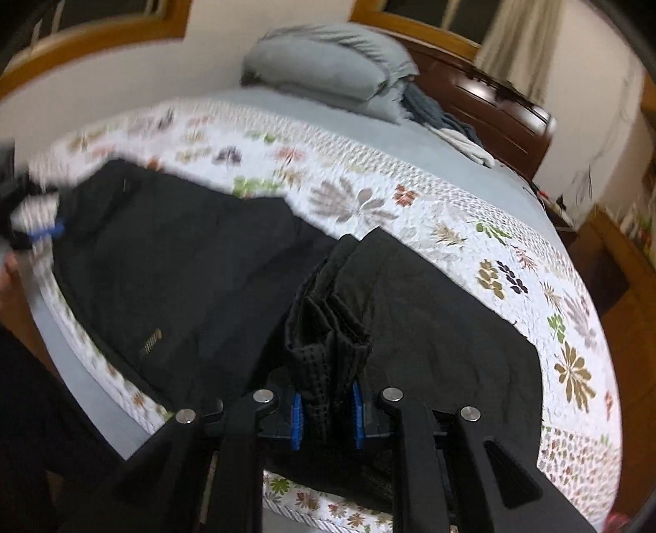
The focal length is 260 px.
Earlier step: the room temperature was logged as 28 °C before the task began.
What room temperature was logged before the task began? 28 °C
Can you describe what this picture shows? Dark garments lie on a bed with a leafy patterned cover, with black gripper parts in the foreground and pillows by a wooden headboard.
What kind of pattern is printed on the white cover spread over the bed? It has a pattern of multicolored leaves and flowers.
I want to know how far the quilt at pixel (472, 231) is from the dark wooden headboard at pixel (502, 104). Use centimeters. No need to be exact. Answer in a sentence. The straight-line distance between the quilt at pixel (472, 231) and the dark wooden headboard at pixel (502, 104) is 160 centimetres.
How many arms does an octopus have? Eight arms
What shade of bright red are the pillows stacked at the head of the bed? The pillows aren't red; they are a grayish blue.
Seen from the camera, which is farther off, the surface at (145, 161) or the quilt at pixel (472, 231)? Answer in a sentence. Of the surface at (145, 161) and the quilt at pixel (472, 231), the one farther from the camera is the quilt at pixel (472, 231).
